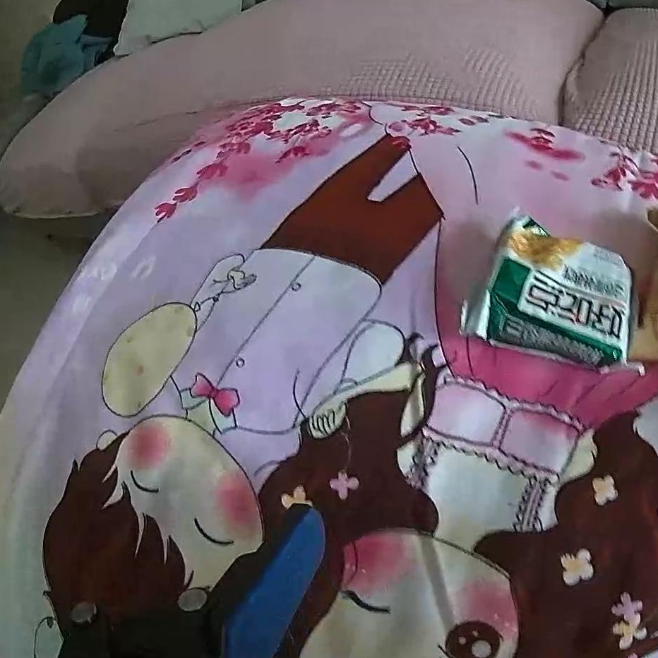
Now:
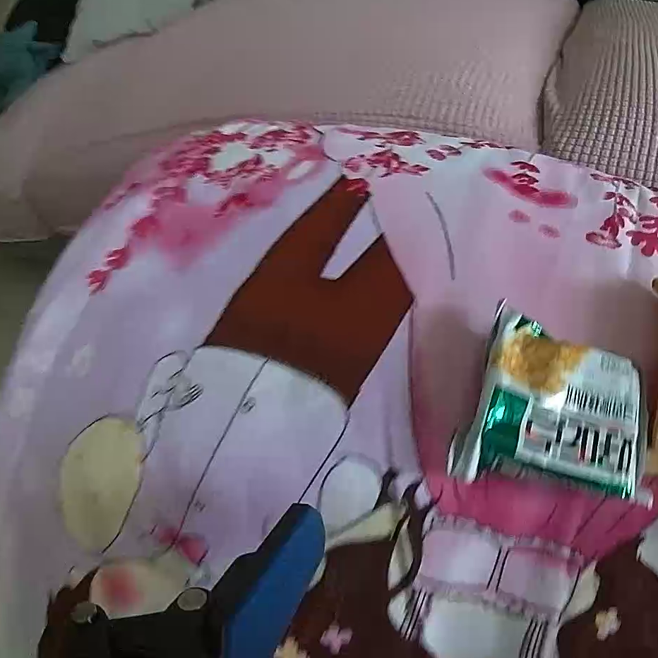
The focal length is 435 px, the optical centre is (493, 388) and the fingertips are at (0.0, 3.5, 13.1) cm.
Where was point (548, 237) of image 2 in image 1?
[558, 180]
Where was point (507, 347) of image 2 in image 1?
[515, 235]
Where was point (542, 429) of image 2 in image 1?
[542, 293]
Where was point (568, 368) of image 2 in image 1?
[566, 253]
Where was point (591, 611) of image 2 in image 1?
[589, 475]
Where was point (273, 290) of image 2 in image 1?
[325, 209]
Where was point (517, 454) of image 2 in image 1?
[520, 308]
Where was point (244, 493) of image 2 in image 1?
[281, 353]
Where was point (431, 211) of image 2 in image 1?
[461, 159]
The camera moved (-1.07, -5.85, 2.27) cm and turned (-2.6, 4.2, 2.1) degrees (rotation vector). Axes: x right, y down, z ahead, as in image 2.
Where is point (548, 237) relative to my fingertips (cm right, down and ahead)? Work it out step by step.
Match in image 1: (558, 180)
Lens distortion: too large to triangulate
Depth by eye ≈ 20.5 cm
Right of the camera ≈ 2.7 cm
Down from the camera ≈ -7.5 cm
From the fingertips = (right, down, depth) − fingertips = (2.7, -7.5, 20.5) − (0.0, 3.5, 13.1) = (2.7, -11.0, 7.4) cm
If I closed now, would that point be between the fingertips? no
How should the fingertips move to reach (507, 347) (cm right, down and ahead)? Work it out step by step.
Match in image 1: (515, 235)
Lens distortion: small
Corrected for the turn = (515, 235) rotated by (2.6, -4.2, -2.1) degrees = (477, 212)
Parallax in y = 212 − 347 = -135 px
Pixels from centre = 212 − 388 = -176 px
Depth = (focal length × move down − pixels from centre × move ahead) ÷ parallax = (435 × (-5.85) − (-176) × 2.27) ÷ (-135) = (-2544.75 − (-399.52)) ÷ (-135) = -2145.23 ÷ (-135) = 15.9 cm
Right of the camera = (x − centre x) × depth ÷ focal length = (507 − 493) × 15.9 ÷ 435 = 0.5 cm
Down from the camera = (y − centre y) × depth ÷ focal length = (347 − 388) × 15.9 ÷ 435 = -1.5 cm
From the fingertips = (right, down, depth) − fingertips = (0.5, -1.5, 15.9) − (0.0, 3.5, 13.1) = (0.5, -5.0, 2.8) cm
If I closed now, would that point be between the fingertips? no
